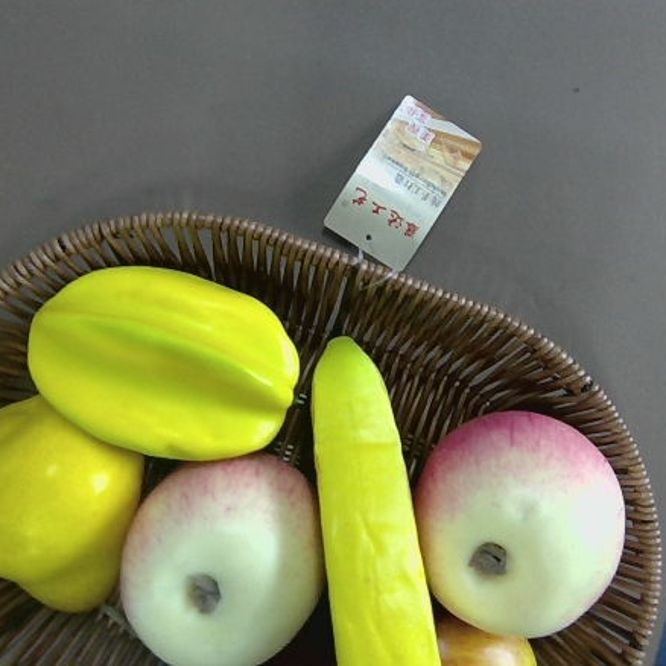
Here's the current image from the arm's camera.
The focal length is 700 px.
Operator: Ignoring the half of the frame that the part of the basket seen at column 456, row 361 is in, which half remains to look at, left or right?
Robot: left
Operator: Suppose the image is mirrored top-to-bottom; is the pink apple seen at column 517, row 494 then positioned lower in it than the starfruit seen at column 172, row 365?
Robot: no
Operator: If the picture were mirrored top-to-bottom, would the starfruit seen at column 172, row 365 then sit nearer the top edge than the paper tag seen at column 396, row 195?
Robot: yes
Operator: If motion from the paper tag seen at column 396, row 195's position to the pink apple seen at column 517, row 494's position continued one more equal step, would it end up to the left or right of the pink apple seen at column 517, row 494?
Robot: right
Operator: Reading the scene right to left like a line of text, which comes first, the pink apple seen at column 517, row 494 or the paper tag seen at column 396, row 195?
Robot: the pink apple
